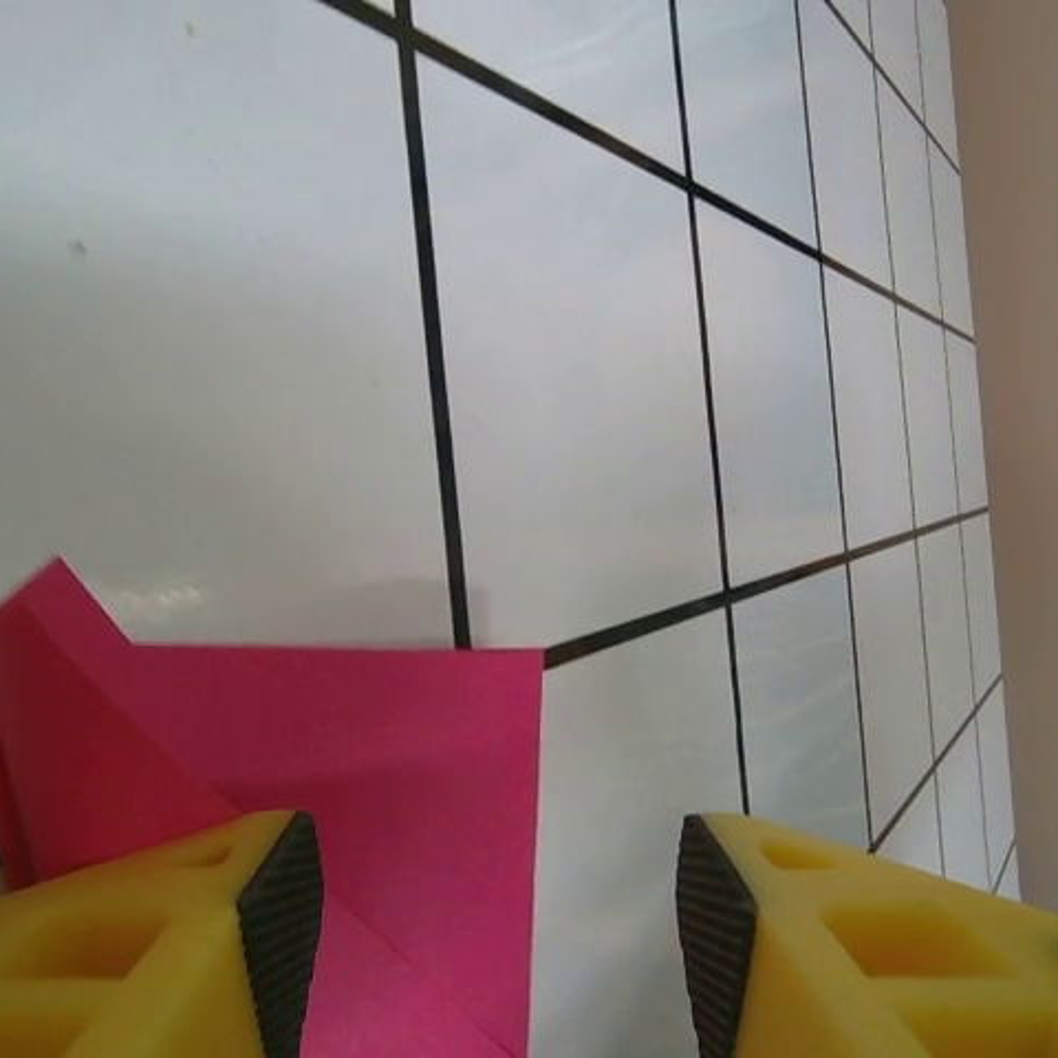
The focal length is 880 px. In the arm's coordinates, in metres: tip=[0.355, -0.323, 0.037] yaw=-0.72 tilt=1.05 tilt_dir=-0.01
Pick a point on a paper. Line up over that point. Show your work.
Paper: pixel (333, 772)
Spot straight below the gripper: (343, 825)
Error right in the picture: about -0.002 m
Error up in the picture: about 0.007 m
Picture right, in the arm's axes = (cos(yaw), sin(yaw)) = (cos(-0.72), sin(-0.72)) = (0.752, -0.659)
Picture up, in the arm's axes = (-sin(yaw), cos(yaw)) = (0.659, 0.752)
Move = error right * picture right + error up * picture up = -0.002 * (0.752, -0.659) + 0.007 * (0.659, 0.752) = (0.003, 0.007) m
New position = tip + move = (0.355, -0.323) + (0.003, 0.007) = (0.358, -0.316) m
Distance to move = sqrt(0.003^2 + 0.007^2) = 0.008 m
Lined up to begin with (within 0.02 m)? 0.008 < 0.02, so yes
